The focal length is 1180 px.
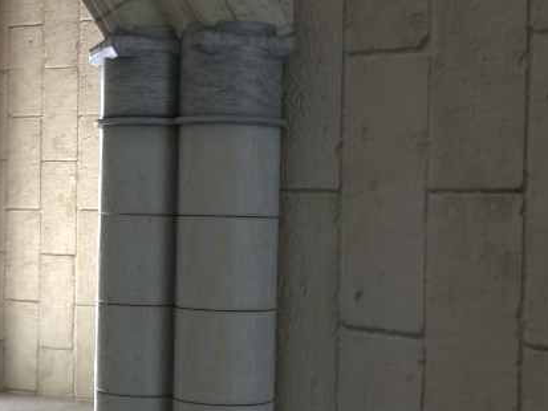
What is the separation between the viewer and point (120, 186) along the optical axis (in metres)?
2.99

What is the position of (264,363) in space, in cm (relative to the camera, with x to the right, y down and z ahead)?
(-2, 39, 292)

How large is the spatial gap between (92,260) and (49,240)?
388mm

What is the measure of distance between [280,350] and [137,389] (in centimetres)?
38

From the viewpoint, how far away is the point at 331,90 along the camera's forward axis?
9.75 feet

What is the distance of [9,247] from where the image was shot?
8548 mm

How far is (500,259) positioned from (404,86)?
1.57 feet

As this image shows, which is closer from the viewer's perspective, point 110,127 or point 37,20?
point 110,127

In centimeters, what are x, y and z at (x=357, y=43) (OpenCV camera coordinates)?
(20, -40, 292)

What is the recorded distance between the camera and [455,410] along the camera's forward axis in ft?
8.89

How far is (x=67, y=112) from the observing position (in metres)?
8.37

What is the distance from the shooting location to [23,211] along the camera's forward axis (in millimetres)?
8506

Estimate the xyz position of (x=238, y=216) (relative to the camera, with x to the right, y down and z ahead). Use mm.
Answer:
(-94, 30, 3059)

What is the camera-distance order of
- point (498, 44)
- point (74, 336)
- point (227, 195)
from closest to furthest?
point (498, 44)
point (227, 195)
point (74, 336)

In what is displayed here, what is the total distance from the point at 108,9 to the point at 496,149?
1042 mm

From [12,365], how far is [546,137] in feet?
21.5

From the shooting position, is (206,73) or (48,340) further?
(48,340)

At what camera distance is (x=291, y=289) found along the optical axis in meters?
3.03

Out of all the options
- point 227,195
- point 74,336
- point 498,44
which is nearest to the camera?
point 498,44

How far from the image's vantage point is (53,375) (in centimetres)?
836

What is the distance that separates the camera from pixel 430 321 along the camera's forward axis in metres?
2.76

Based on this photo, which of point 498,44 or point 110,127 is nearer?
point 498,44

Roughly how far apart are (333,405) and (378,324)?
25 cm
